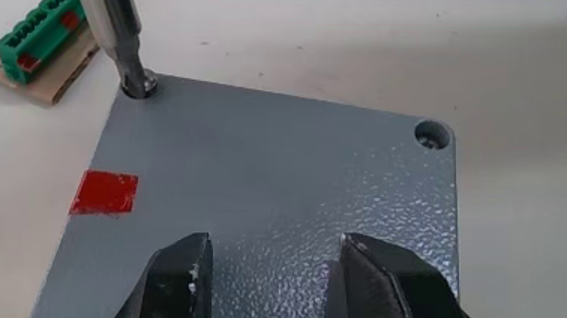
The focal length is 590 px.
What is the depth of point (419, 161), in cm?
12.1
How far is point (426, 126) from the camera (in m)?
0.13
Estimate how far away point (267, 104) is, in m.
0.13
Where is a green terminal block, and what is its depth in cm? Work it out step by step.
Position in the image: (42, 33)
Edge pixels: (27, 15), (59, 47)
Span in the image = √((59 − 27)² + (47 − 15)²) = 45 px
Physical span ≈ 1.4 cm
Distance from the camera = focal length × physical span / span in the image = 590 × 1.4 / 45 = 18.4 cm
